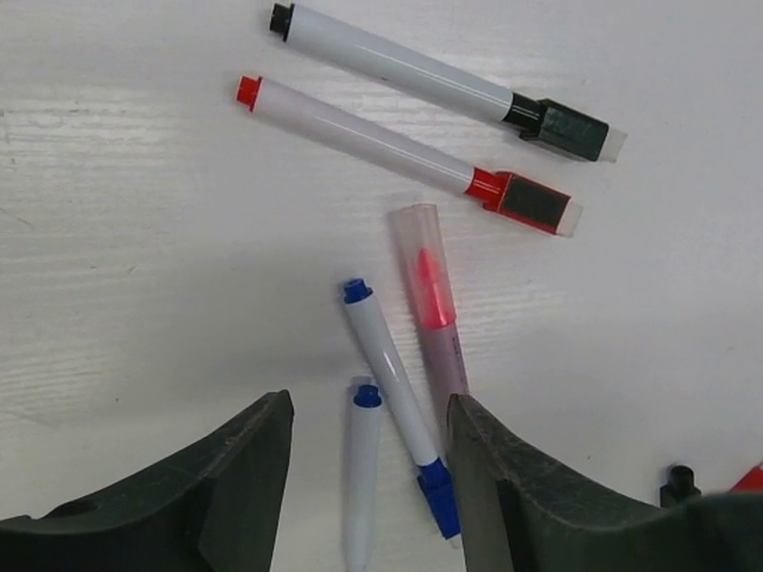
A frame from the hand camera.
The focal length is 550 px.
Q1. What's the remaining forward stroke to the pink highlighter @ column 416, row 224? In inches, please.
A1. Approx. 2 in.

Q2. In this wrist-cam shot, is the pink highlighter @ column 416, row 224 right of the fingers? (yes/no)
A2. Yes.

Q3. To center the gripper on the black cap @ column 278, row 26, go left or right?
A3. Left.

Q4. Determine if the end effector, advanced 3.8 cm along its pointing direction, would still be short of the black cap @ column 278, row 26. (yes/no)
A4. Yes.

